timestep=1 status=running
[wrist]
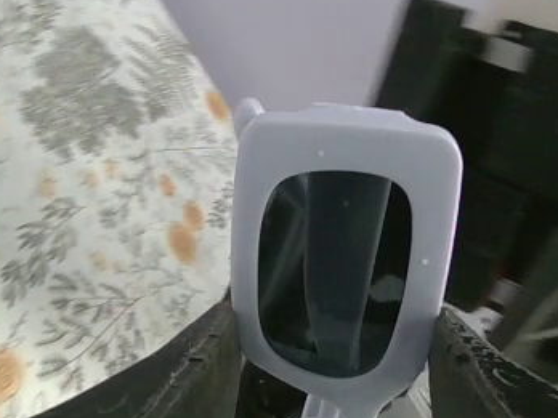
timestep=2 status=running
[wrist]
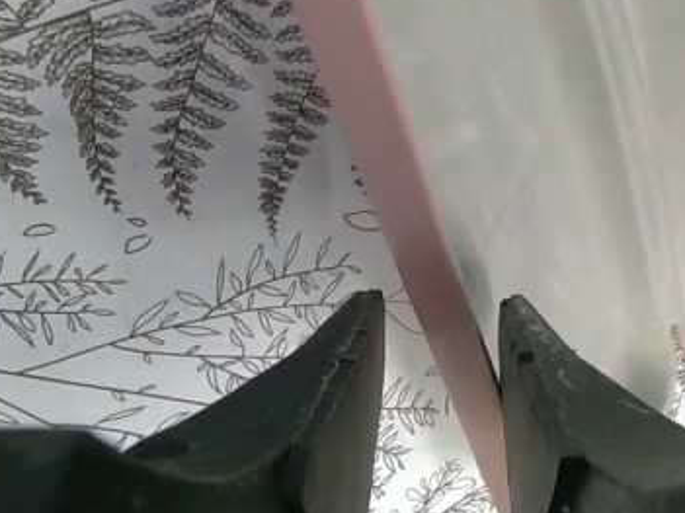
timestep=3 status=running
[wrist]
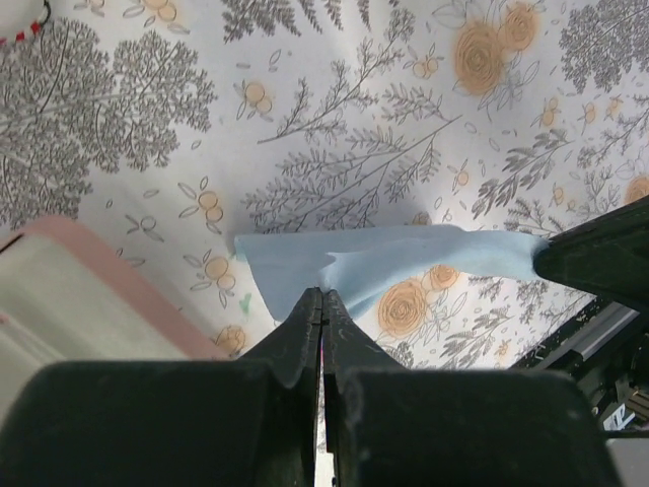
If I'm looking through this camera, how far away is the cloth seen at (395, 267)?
16.0 cm.

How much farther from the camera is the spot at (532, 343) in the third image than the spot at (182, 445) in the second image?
25.6 cm.

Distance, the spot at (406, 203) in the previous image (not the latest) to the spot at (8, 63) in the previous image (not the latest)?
7.0 cm.

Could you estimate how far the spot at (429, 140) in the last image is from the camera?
25.5 cm.

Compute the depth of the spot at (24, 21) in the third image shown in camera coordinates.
14.5 cm.

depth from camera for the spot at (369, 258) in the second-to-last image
17.0 cm.

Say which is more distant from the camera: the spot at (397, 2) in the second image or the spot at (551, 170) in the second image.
The spot at (551, 170) in the second image.

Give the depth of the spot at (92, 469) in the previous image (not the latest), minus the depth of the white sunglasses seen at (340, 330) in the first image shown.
-10.2 cm.

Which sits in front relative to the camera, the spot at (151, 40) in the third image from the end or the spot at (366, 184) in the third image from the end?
The spot at (366, 184) in the third image from the end.

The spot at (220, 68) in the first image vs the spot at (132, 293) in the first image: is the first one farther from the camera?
Yes.

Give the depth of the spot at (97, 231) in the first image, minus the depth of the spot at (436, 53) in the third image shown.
23.5 cm.

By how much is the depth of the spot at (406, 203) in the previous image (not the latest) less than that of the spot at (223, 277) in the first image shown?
48.1 cm.

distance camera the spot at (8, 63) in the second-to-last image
13.2 cm.

